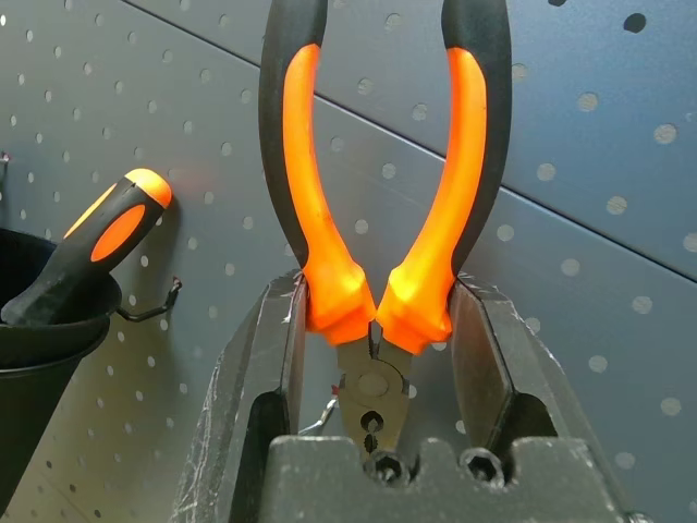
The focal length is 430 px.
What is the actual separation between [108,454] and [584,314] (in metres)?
0.27

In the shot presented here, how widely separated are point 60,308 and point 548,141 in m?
0.20

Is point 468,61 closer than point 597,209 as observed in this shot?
Yes

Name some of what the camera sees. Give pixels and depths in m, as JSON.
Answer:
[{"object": "pliers", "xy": [375, 316], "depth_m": 0.120}]

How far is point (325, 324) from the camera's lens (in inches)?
4.55

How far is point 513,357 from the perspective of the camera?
3.30 inches

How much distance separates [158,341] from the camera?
226 mm

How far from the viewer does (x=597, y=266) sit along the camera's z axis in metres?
0.14

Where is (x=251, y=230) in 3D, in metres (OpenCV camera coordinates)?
(-0.040, -0.014, 0.194)

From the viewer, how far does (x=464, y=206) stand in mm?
101

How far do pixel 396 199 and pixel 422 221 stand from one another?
0.042 ft

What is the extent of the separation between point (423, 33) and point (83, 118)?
182mm

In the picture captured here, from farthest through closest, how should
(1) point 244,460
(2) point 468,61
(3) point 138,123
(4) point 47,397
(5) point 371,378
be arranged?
(3) point 138,123
(4) point 47,397
(5) point 371,378
(2) point 468,61
(1) point 244,460

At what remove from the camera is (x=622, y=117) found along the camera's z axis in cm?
13.5

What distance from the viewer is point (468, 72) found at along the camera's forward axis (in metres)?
0.09

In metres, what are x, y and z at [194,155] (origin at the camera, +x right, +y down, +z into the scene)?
(-0.068, -0.050, 0.201)

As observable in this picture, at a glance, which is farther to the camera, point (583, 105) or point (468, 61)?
point (583, 105)

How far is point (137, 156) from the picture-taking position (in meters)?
0.22
